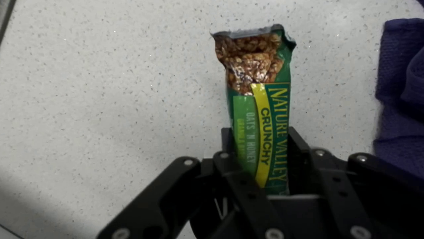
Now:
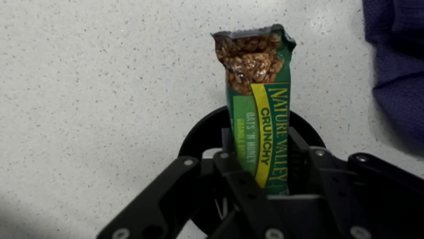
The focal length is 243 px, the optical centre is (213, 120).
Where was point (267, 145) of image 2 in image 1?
moved
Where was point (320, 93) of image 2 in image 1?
[325, 138]
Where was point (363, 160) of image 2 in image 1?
on the gripper
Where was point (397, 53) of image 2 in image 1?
[401, 115]
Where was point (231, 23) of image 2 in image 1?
hidden
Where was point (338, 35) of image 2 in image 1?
[350, 89]
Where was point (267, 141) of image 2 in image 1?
moved
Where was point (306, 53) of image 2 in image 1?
[318, 101]
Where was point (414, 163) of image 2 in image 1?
hidden
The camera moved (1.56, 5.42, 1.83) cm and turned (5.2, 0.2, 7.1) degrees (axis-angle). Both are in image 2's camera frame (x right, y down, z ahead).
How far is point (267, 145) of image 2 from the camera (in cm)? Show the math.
Same point in image 1: it moved, so can't triangulate
Depth by eye ≈ 15.4 cm
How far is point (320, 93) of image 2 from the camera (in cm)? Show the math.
Same point in image 1: (325, 138)
Lens distortion: small
Without the rotation = (325, 138) rotated by (-5.2, -0.2, -7.1) degrees = (328, 146)
Disparity in y = 146 - 93 = 53 px
Pixels from centre = 146 - 120 = 26 px
Depth = (focal length * move down - pixels from centre * move ahead) / disparity = (243 * 5.42 - 26 * 1.83) / 53 = (1317.06 - 47.58) / 53 = 1269.48 / 53 = 24.0 cm
